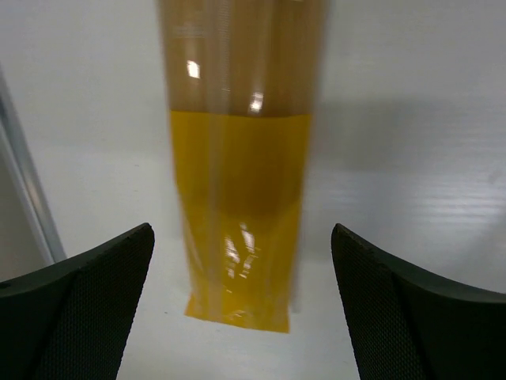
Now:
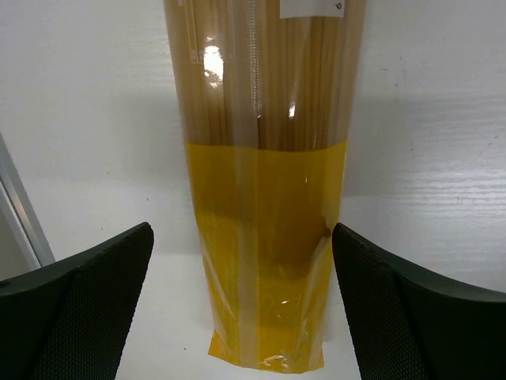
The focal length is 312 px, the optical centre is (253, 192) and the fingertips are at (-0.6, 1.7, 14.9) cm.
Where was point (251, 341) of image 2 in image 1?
[216, 296]
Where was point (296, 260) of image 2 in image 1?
[259, 222]
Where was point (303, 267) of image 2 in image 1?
[267, 228]
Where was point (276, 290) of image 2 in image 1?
[240, 250]
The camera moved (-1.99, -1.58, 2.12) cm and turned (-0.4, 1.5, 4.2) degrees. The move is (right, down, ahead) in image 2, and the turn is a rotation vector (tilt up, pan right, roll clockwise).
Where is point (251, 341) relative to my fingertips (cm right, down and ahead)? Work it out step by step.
Match in image 1: (216, 296)
Lens distortion: small
With the camera's turn undone = (216, 296) rotated by (0.4, -1.5, -4.2) degrees = (215, 297)
Disparity in y = 297 − 341 = -44 px
Pixels from centre = 297 − 192 = 105 px
Depth = (focal length × move down − pixels from centre × move ahead) / disparity = (312 × (-1.58) − 105 × 2.12) / (-44) = (-492.96 − 222.6) / (-44) = -715.56 / (-44) = 16.3 cm
Right of the camera = (x − centre x) × depth / focal length = (251 − 253) × 16.3 / 312 = -0.1 cm
Down from the camera = (y − centre y) × depth / focal length = (341 − 192) × 16.3 / 312 = 7.8 cm
From the fingertips = (right, down, depth) − fingertips = (-0.1, 7.8, 16.3) − (-0.6, 1.7, 14.9) = (0.5, 6.1, 1.4) cm
Between the fingers? no
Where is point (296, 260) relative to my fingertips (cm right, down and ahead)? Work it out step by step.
Match in image 1: (259, 222)
Lens distortion: small
With the camera's turn undone = (259, 222) rotated by (0.4, -1.5, -4.2) degrees = (253, 220)
Disparity in x = 253 − 296 = -43 px
Pixels from centre = 253 − 253 = 0 px
Depth = (focal length × move right − pixels from centre × move ahead) / disparity = (312 × (-1.99) − 0 × 2.12) / (-43) = (-620.88 − 0) / (-43) = -620.88 / (-43) = 14.4 cm
Right of the camera = (x − centre x) × depth / focal length = (296 − 253) × 14.4 / 312 = 2.0 cm
Down from the camera = (y − centre y) × depth / focal length = (260 − 192) × 14.4 / 312 = 3.1 cm
From the fingertips = (right, down, depth) − fingertips = (2.0, 3.1, 14.4) − (-0.6, 1.7, 14.9) = (2.6, 1.4, -0.5) cm
Between the fingers? maybe
